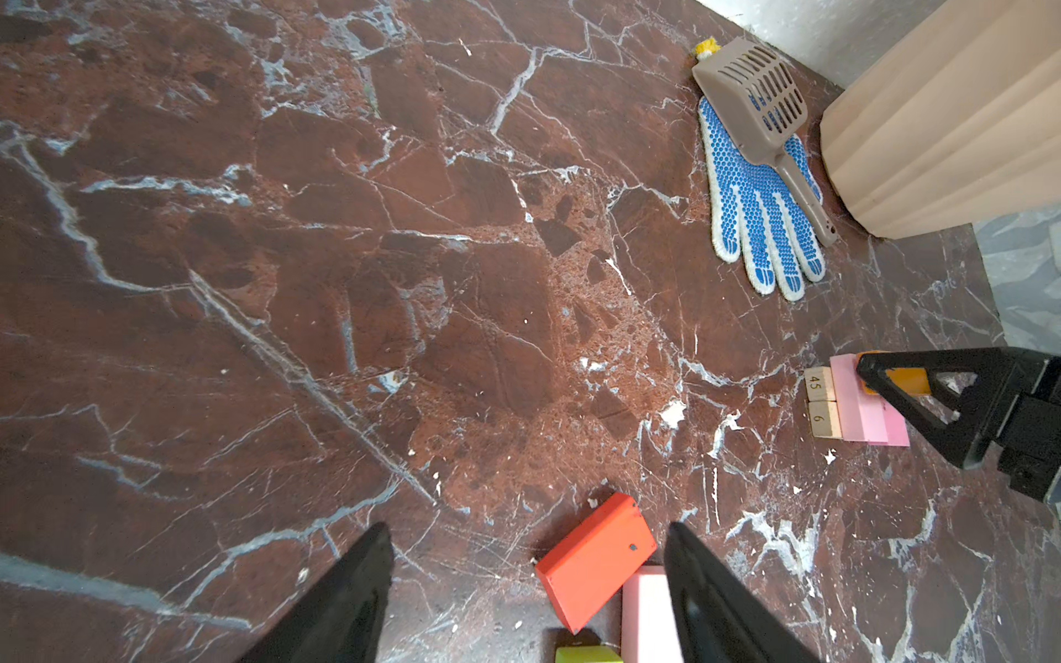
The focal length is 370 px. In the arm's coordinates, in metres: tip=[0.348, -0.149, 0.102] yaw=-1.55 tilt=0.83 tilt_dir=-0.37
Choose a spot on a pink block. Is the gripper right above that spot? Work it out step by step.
Pink block: pixel (650, 631)
Where the gripper would land: (449, 500)
Error right in the picture ~ 0.101 m
Error up in the picture ~ -0.060 m
Picture right, in the arm's axes = (cos(yaw), sin(yaw)) = (cos(-1.55), sin(-1.55)) = (0.021, -1.000)
Picture up, in the arm's axes = (-sin(yaw), cos(yaw)) = (1.000, 0.021)
Move = error right * picture right + error up * picture up = 0.101 * (0.021, -1.000) + (-0.060) * (1.000, 0.021) = (-0.058, -0.102) m
Target = tip + move = (0.348, -0.149) + (-0.058, -0.102) = (0.290, -0.251) m
Distance to move = sqrt((-0.058)**2 + (-0.102)**2) = 0.117 m
Lined up (within 0.02 m)? 0.117 >= 0.02, so no
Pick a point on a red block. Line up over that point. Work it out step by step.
Red block: pixel (598, 556)
Where the gripper would land: (449, 500)
Error right in the picture ~ 0.072 m
Error up in the picture ~ -0.026 m
Picture right, in the arm's axes = (cos(yaw), sin(yaw)) = (cos(-1.55), sin(-1.55)) = (0.021, -1.000)
Picture up, in the arm's axes = (-sin(yaw), cos(yaw)) = (1.000, 0.021)
Move = error right * picture right + error up * picture up = 0.072 * (0.021, -1.000) + (-0.026) * (1.000, 0.021) = (-0.024, -0.073) m
Target = tip + move = (0.348, -0.149) + (-0.024, -0.073) = (0.324, -0.222) m
Distance to move = sqrt((-0.024)**2 + (-0.073)**2) = 0.077 m
Lined up to begin with (within 0.02 m)? 0.077 >= 0.02, so no
